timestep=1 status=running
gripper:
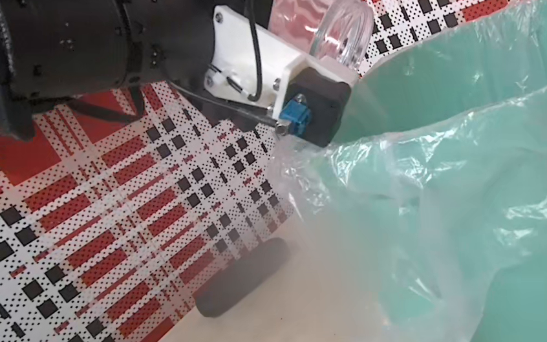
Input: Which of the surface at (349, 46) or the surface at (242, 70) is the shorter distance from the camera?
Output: surface at (242, 70)
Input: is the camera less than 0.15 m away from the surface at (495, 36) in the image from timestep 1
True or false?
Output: False.
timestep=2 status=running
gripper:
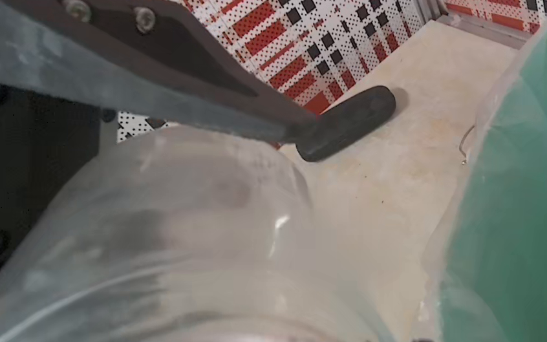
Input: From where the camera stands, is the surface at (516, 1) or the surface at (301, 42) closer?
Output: surface at (516, 1)
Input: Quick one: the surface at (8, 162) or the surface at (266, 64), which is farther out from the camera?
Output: surface at (266, 64)
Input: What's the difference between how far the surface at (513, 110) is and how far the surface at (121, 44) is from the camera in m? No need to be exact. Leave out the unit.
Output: 0.07
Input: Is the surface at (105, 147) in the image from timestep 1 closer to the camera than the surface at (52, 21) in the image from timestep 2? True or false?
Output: False.
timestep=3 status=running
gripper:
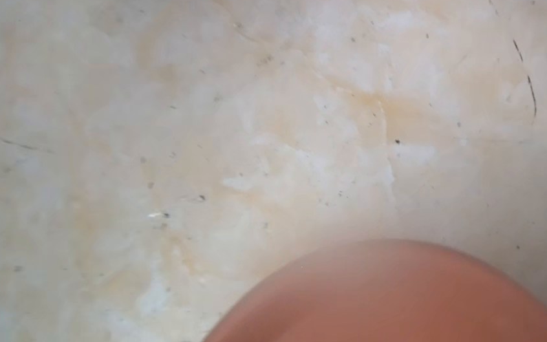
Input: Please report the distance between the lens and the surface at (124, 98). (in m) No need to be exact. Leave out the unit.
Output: 0.29
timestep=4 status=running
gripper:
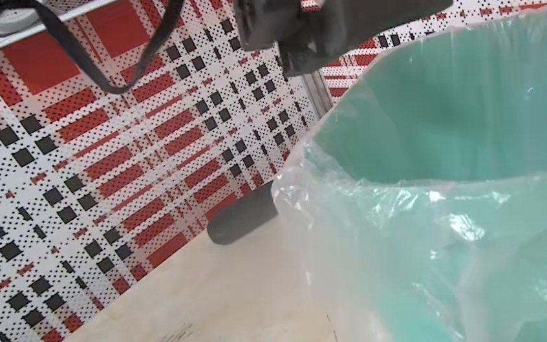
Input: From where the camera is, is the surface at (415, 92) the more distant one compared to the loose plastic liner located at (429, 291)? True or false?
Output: True.
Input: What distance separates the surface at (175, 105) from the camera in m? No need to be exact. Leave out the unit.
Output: 0.84
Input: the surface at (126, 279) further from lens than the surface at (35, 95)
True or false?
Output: True.
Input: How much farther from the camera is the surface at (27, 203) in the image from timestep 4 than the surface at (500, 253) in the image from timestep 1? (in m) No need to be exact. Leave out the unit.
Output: 0.56
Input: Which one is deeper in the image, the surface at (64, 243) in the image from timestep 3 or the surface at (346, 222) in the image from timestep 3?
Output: surface at (64, 243) in the image from timestep 3
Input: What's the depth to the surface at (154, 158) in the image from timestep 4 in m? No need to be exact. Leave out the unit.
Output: 0.84
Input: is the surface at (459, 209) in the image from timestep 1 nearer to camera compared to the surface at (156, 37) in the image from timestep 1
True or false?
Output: True.
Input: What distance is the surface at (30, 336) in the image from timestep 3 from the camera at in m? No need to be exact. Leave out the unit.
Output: 0.26
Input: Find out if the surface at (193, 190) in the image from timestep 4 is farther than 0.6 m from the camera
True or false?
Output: True.
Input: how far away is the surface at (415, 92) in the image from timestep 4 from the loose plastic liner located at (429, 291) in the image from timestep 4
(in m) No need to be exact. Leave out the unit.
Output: 0.21
